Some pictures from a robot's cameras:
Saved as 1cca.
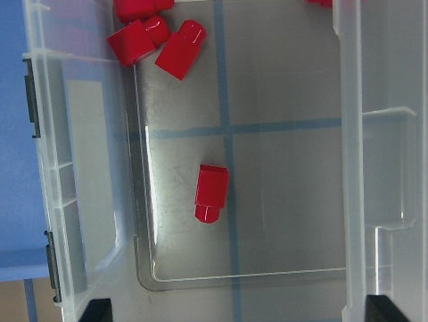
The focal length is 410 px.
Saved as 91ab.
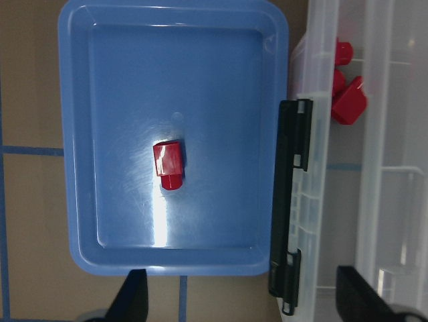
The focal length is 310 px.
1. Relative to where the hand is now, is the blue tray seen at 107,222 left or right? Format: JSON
{"answer": "left"}
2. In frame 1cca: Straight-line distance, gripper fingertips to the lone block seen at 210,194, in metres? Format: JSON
{"answer_m": 0.257}
